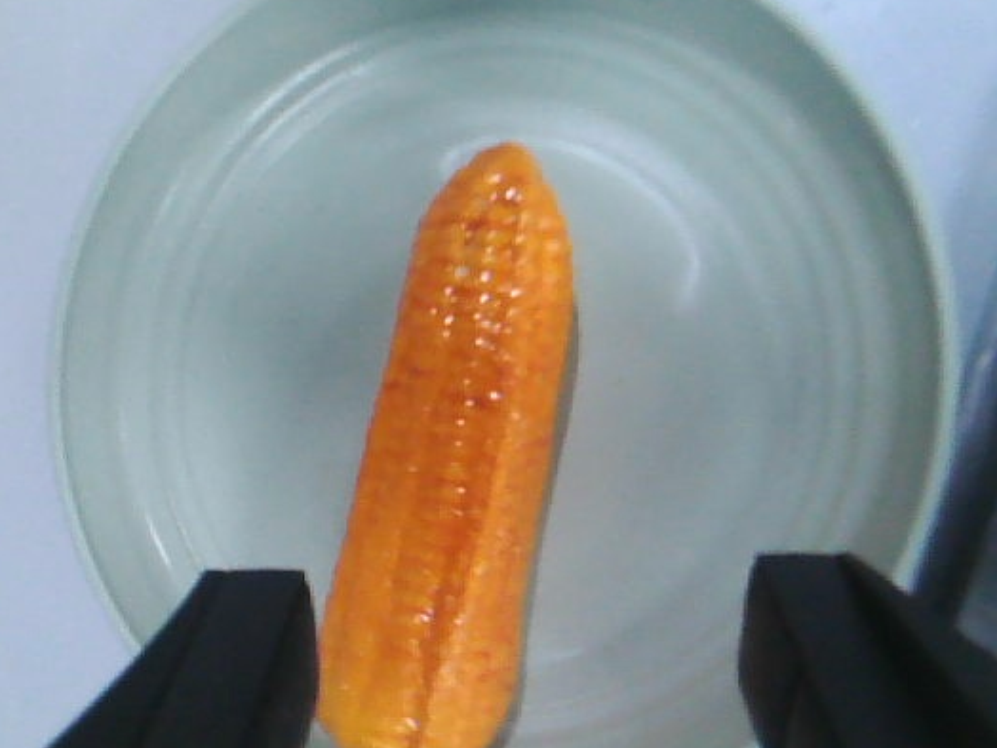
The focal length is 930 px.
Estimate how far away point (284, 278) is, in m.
0.236
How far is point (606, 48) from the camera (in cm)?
22.1
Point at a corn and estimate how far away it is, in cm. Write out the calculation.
Location: (457, 493)
Endpoints: (363, 453), (551, 483)
Size in the image = sqrt((551 - 363)^2 + (483 - 453)^2) = 190 px
Physical size ≈ 4.0 cm
Distance from the camera = focal length * physical size / size in the image = 930 * 4.0 / 190 = 19.6 cm
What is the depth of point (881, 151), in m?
0.194
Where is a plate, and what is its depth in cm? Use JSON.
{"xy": [722, 322], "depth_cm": 21.9}
